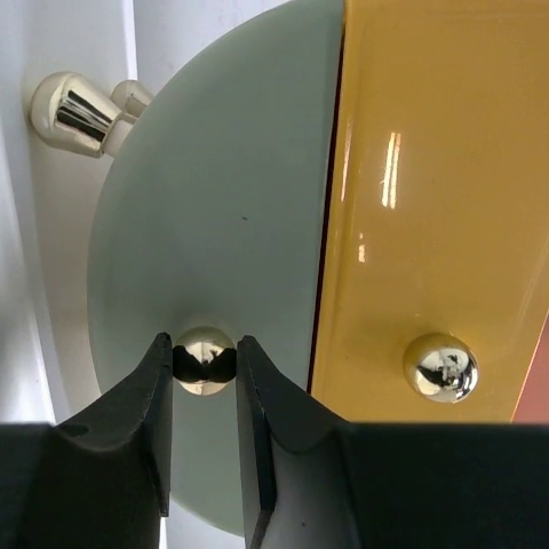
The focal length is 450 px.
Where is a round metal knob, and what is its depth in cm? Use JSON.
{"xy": [440, 366], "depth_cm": 14.6}
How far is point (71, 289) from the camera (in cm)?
19.1
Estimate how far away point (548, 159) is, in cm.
12.9
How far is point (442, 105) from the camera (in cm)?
12.3
